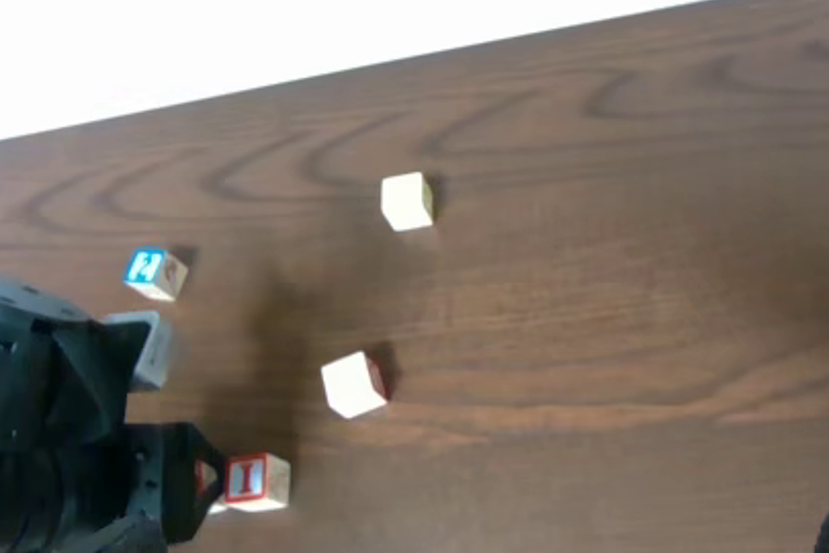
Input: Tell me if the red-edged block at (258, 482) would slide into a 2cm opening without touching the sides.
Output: no
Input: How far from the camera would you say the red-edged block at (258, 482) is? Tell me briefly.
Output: Seen from the camera, the red-edged block at (258, 482) lies at a depth of 416mm.
